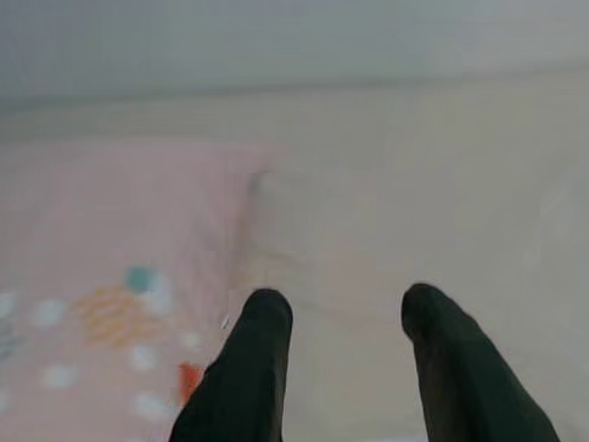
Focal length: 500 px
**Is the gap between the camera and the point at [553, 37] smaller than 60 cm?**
no

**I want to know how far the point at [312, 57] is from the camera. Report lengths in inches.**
32.9 in

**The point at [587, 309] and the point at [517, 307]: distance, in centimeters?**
6.9 cm

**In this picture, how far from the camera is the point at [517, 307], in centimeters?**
50.0 cm

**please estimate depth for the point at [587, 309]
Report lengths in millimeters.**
492 mm

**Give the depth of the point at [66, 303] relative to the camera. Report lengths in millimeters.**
370 mm

